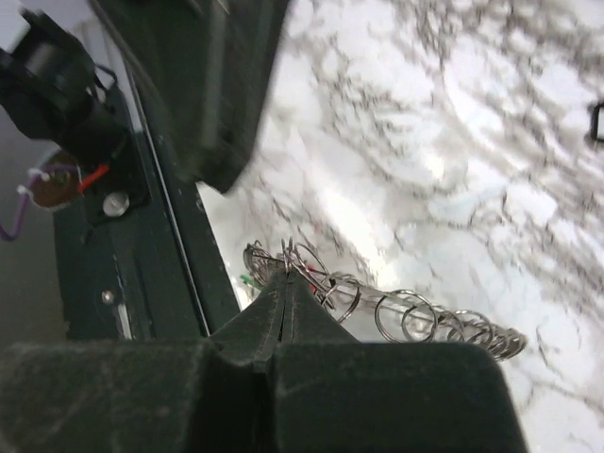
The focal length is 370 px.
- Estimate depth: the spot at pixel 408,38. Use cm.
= 41.3
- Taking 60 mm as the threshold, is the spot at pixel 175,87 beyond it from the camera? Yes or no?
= yes
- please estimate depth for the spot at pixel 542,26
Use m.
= 0.380
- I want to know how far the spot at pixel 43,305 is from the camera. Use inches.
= 14.2
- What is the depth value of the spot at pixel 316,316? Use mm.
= 95
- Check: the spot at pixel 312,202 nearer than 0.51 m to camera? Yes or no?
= yes
